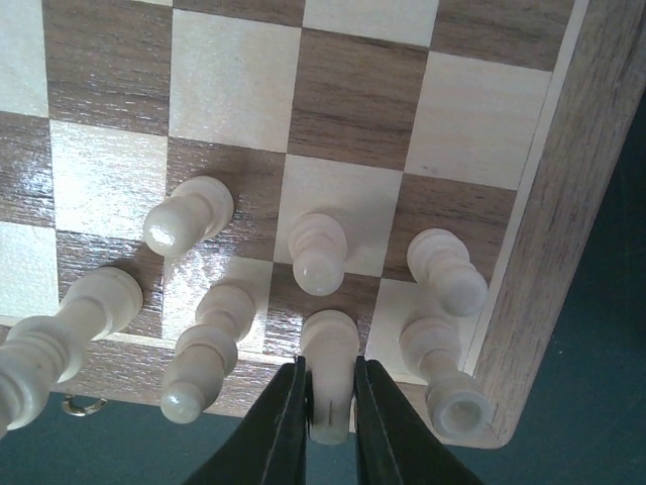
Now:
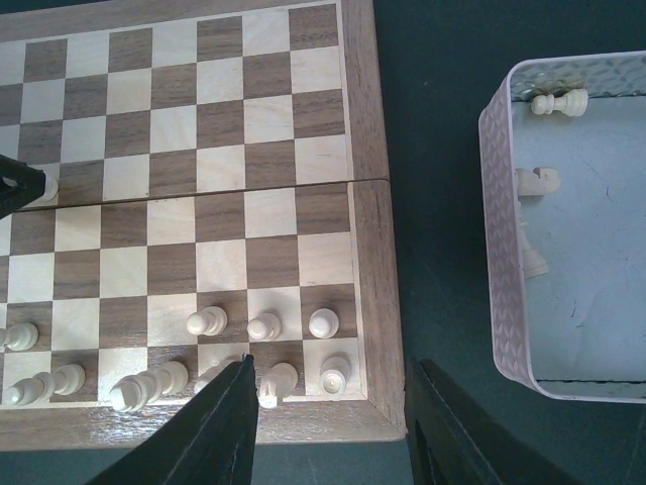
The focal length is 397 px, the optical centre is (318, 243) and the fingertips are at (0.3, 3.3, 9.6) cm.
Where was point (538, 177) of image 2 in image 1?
out of view
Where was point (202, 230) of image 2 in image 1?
out of view
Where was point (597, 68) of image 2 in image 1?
out of view
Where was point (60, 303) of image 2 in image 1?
out of view
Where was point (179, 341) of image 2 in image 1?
[122, 228]
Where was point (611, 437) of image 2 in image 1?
out of view
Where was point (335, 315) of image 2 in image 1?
[465, 250]
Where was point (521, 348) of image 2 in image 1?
out of view
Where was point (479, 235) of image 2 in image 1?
out of view
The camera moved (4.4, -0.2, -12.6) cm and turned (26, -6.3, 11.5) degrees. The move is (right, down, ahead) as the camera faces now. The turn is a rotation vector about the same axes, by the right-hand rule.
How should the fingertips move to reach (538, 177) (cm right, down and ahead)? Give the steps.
Match in image 1: out of view, so can't triangulate
Depth ≈ 22.3 cm
Right of the camera ≈ 12.5 cm
Down from the camera ≈ -3.8 cm
From the fingertips = (right, down, depth) − fingertips = (12.5, -3.8, 22.3) − (0.3, 3.3, 9.6) = (12.2, -7.1, 12.7) cm
Between the fingers? no
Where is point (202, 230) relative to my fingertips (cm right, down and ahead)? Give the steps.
Match in image 1: out of view, so can't triangulate
Depth ≈ 23.4 cm
Right of the camera = (x − centre x) × depth / focal length = (202 − 318) × 23.4 / 397 = -6.8 cm
Down from the camera = (y − centre y) × depth / focal length = (230 − 243) × 23.4 / 397 = -0.8 cm
From the fingertips = (right, down, depth) − fingertips = (-6.8, -0.8, 23.4) − (0.3, 3.3, 9.6) = (-7.1, -4.1, 13.8) cm
Between the fingers? no
